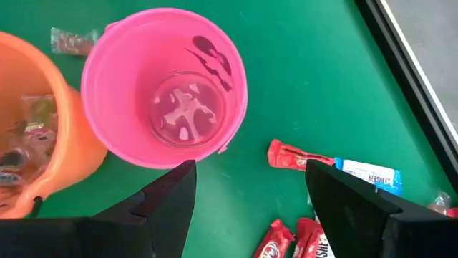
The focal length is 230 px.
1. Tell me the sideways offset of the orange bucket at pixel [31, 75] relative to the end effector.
left by 222 millimetres
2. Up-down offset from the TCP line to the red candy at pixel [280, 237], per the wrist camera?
down by 174 millimetres
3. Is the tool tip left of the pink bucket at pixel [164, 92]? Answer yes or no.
no
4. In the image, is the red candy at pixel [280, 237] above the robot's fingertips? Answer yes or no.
no
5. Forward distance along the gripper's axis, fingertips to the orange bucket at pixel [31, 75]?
148 millimetres
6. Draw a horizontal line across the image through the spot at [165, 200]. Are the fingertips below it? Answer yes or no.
no
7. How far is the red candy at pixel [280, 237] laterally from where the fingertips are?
right by 50 millimetres
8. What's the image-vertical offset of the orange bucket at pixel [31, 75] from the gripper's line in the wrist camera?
up by 24 millimetres
